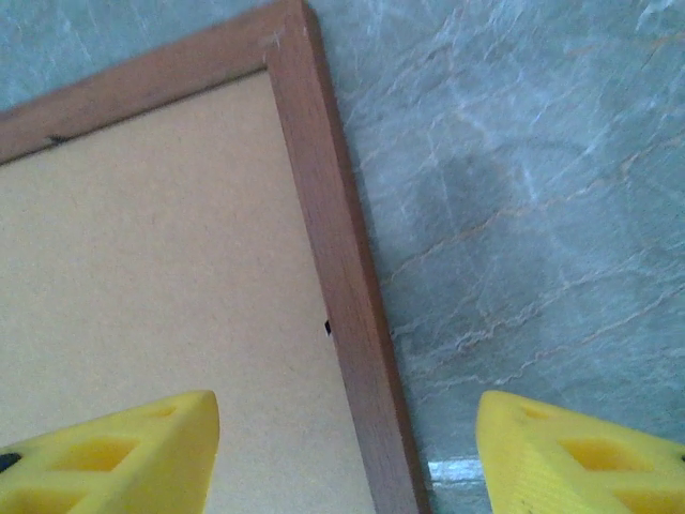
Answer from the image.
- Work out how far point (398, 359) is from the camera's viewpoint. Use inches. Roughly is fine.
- Depth: 6 in.
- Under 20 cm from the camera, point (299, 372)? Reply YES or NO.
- YES.
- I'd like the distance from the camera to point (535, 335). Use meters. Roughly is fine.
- Roughly 0.13 m from the viewpoint.
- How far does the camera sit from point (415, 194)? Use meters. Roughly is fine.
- Roughly 0.13 m.
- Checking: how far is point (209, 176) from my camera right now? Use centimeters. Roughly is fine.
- That's 15 cm.
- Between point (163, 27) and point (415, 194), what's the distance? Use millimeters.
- I'd say 108 mm.
